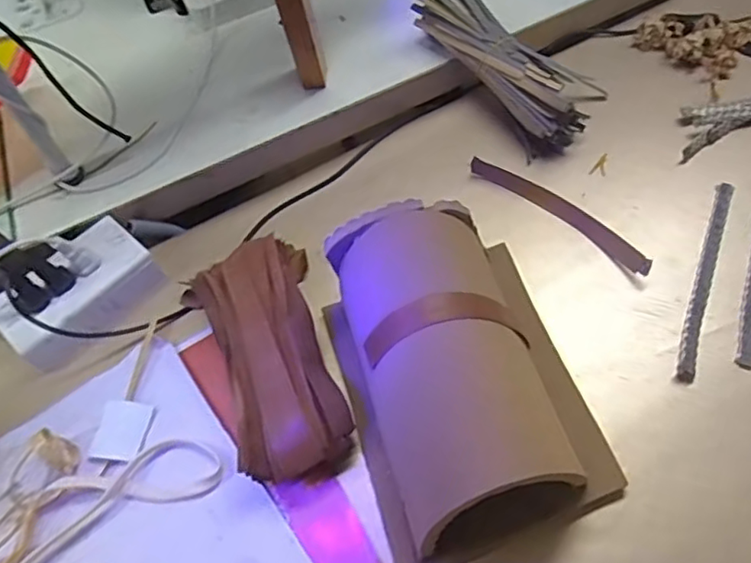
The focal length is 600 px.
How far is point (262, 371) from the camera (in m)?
0.436
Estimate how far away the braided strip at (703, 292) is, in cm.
49.2
